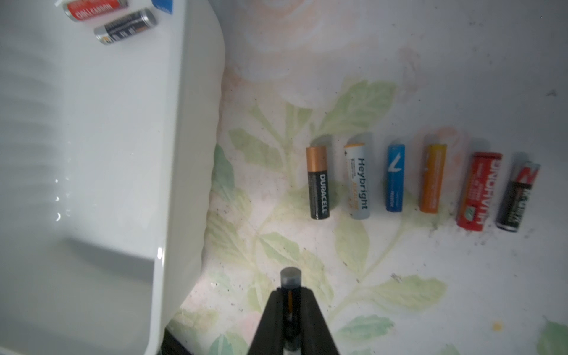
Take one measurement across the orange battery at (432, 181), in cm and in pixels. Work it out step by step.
True size ≈ 4.2 cm
Edge pixels: (428, 212), (437, 144)
Size in the image = √((437 − 428)² + (212 − 144)²) = 69 px
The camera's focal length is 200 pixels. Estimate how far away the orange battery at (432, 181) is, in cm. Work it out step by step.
Distance from the camera = focal length × true size ÷ size in the image = 200 × 4.2 ÷ 69 = 12.2 cm
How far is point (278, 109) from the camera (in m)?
0.143
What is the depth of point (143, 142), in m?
0.159
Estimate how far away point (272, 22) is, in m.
0.135
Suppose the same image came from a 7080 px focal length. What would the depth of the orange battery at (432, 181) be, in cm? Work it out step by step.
Distance from the camera = focal length × true size ÷ size in the image = 7080 × 4.2 ÷ 69 = 431.0 cm
